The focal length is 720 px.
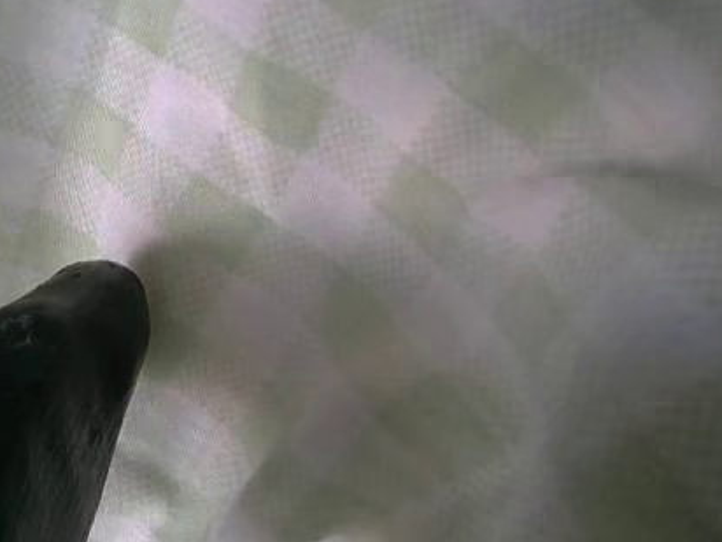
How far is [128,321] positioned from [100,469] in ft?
0.059

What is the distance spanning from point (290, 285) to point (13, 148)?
0.148 feet

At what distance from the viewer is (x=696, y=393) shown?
63 millimetres

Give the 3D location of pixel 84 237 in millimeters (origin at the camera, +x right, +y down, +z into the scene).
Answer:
(-42, -5, 107)

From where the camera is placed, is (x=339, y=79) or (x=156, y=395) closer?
(x=339, y=79)

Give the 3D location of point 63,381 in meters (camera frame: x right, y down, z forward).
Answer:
(-0.030, 0.011, 0.070)

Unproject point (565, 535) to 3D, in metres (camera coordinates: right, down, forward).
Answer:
(0.019, 0.025, 0.068)

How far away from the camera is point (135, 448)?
111 millimetres

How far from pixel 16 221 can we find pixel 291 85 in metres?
0.049

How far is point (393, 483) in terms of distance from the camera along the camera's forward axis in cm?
9.7

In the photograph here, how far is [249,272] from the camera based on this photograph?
101 mm

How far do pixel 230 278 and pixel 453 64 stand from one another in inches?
1.71

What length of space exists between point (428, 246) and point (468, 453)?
0.084 ft

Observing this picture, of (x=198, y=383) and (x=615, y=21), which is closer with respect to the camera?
(x=615, y=21)

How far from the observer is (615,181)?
0.237 ft

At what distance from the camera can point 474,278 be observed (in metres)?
0.083

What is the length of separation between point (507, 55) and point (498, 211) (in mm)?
17

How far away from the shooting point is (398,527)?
0.095 meters

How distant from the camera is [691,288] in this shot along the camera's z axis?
0.063 meters

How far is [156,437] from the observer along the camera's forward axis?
0.363 ft

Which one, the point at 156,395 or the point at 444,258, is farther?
the point at 156,395
